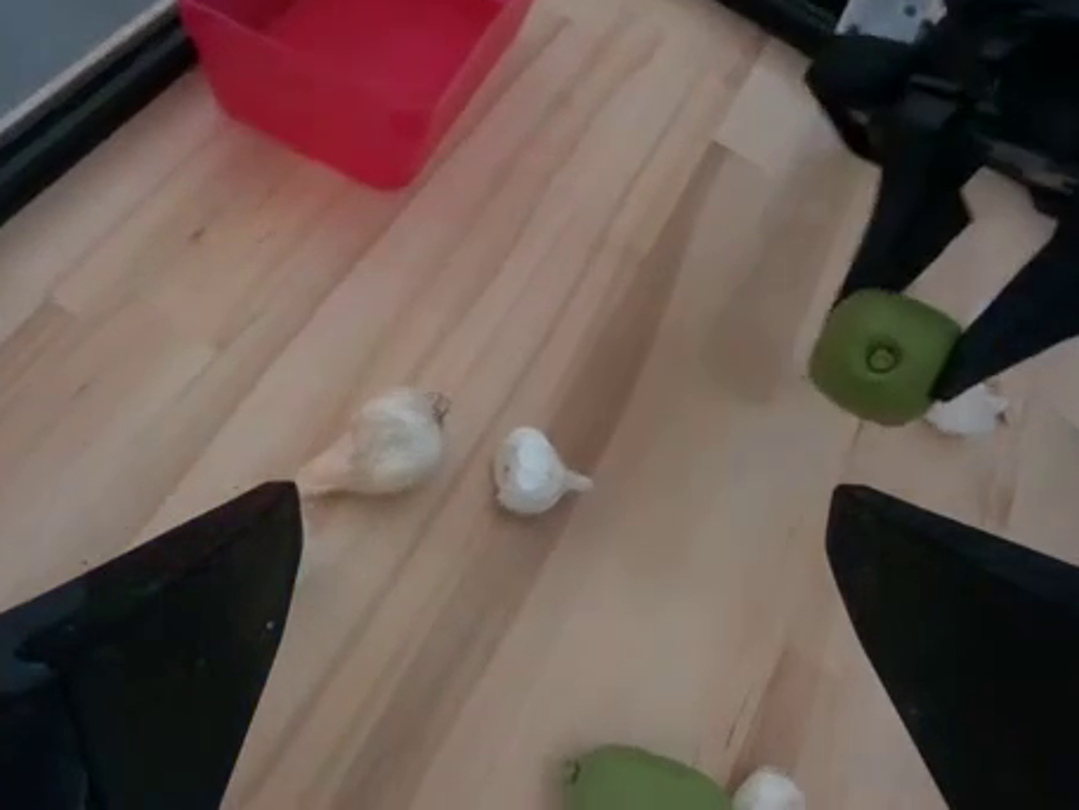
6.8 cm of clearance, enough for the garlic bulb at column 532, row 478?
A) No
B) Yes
B
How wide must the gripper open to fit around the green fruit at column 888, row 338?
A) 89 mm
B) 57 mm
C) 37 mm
C
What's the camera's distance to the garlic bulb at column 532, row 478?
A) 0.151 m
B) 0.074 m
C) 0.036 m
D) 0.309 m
D
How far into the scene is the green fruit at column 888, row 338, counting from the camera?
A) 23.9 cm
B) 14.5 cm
A
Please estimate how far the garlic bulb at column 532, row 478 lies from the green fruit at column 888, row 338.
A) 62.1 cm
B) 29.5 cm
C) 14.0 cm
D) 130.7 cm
C
